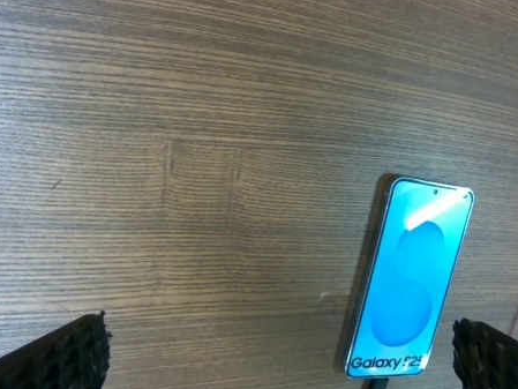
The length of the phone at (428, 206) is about 14cm.
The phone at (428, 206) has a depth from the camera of 25cm.
